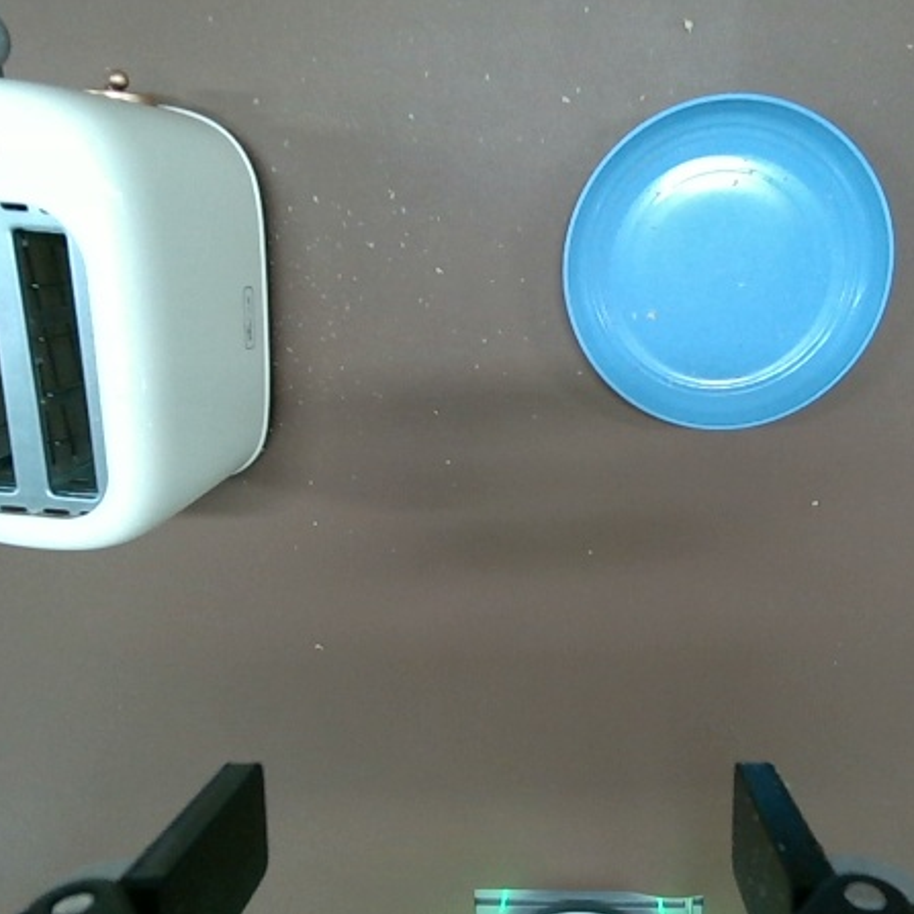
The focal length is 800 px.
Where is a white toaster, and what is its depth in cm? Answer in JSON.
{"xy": [78, 309], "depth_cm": 36.2}
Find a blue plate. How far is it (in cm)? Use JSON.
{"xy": [730, 258], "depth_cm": 49.1}
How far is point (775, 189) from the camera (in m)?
0.474
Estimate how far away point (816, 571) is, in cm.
56.5
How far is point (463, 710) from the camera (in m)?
0.614
